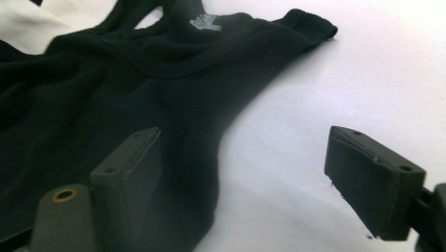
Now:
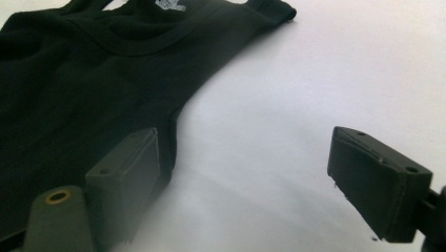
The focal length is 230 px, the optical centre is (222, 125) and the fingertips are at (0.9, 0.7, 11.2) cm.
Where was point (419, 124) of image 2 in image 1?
out of view
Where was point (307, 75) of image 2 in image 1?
[352, 101]
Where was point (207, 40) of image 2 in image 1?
[245, 62]
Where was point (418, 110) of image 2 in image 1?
out of view
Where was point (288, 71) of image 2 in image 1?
[331, 97]
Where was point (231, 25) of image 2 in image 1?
[270, 47]
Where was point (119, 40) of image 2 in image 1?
[154, 62]
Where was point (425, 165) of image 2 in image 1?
out of view
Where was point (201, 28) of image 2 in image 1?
[238, 49]
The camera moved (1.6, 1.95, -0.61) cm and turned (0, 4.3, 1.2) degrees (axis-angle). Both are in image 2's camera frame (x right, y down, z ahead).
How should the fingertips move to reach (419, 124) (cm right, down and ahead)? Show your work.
Match in image 1: out of view, so can't triangulate
Estimated depth ≈ 15.4 cm
Right of the camera = (x - centre x) · depth / focal length = (419 - 222) · 15.4 / 230 = 13.2 cm
Down from the camera = (y - centre y) · depth / focal length = (124 - 125) · 15.4 / 230 = -0.1 cm
From the fingertips = (right, down, depth) - fingertips = (13.2, -0.1, 15.4) - (0.9, 0.7, 11.2) = (12.3, -0.8, 4.2) cm
Would the fingertips close on that exact spot? no
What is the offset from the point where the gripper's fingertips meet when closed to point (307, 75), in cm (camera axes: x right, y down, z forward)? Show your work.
Match in image 1: (352, 101)
Lens distortion: small
Corrected for the turn = (352, 101) rotated by (0, -4.3, -1.2) degrees = (330, 99)
Disparity in y = 99 - 75 = 24 px
Pixels from centre = 99 - 125 = -26 px
Depth = (focal length · move down - pixels from centre · move ahead) / disparity = (230 · 1.95 - (-26) · (-0.61)) / 24 = (448.5 - 15.86) / 24 = 432.64 / 24 = 18.0 cm
Right of the camera = (x - centre x) · depth / focal length = (307 - 222) · 18.0 / 230 = 6.7 cm
Down from the camera = (y - centre y) · depth / focal length = (75 - 125) · 18.0 / 230 = -3.9 cm
From the fingertips = (right, down, depth) - fingertips = (6.7, -3.9, 18.0) - (0.9, 0.7, 11.2) = (5.8, -4.6, 6.8) cm
Would the fingertips close on that exact spot? no
